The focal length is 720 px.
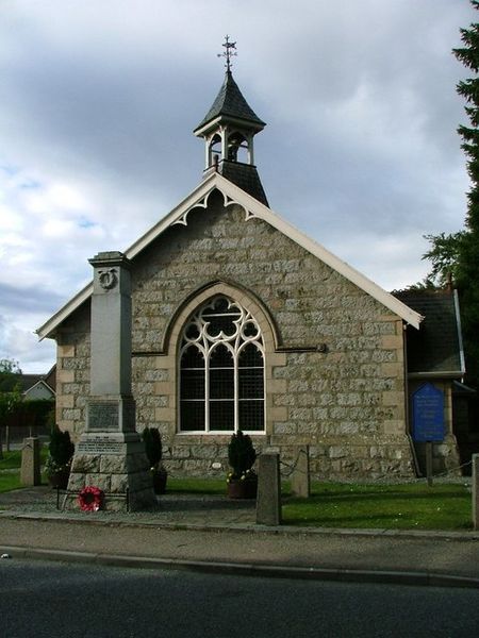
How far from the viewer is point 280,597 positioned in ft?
23.8

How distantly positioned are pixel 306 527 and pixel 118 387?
4.06 m

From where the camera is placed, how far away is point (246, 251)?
17.8 meters

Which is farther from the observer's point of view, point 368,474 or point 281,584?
point 368,474

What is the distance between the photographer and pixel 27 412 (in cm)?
4666

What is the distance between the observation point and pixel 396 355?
645 inches

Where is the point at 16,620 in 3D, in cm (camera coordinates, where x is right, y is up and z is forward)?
(-198, -267, 642)

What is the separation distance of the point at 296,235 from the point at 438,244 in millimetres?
31062

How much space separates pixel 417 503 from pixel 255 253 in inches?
301

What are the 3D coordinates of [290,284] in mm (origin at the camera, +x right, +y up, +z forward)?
(1212, 829, 17359)

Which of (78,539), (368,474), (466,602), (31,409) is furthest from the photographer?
(31,409)

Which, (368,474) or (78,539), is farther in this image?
(368,474)

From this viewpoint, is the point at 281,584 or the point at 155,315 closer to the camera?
the point at 281,584

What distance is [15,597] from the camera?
285 inches

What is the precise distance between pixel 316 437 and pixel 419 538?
7312 millimetres

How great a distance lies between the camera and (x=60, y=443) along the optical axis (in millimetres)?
15336

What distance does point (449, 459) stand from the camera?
1647 centimetres

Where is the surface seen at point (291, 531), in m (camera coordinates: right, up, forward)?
(0.71, -2.93, 10.00)

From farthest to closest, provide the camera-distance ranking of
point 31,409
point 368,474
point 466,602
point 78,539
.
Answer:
point 31,409 > point 368,474 > point 78,539 > point 466,602

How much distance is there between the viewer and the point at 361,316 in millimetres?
16734

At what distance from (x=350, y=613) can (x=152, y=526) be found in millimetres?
4630

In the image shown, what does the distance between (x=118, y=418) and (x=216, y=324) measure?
6.22 m

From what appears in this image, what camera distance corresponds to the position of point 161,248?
18547mm
